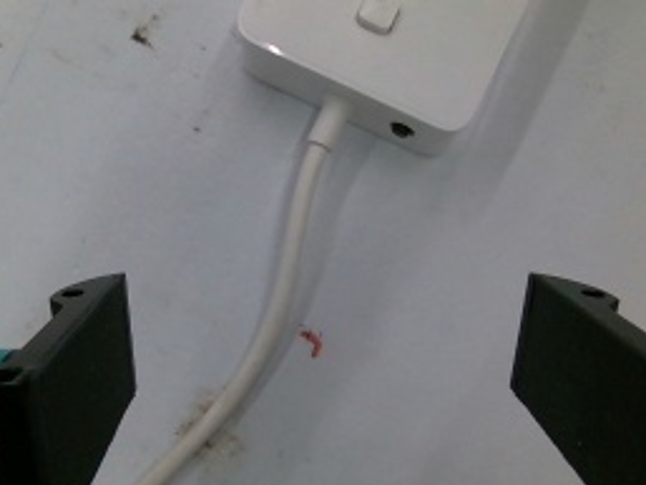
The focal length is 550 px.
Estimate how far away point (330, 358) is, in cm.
21.0
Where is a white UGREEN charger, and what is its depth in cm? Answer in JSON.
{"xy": [403, 56], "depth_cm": 18.1}
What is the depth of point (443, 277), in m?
0.21
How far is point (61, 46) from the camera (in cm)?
21.5
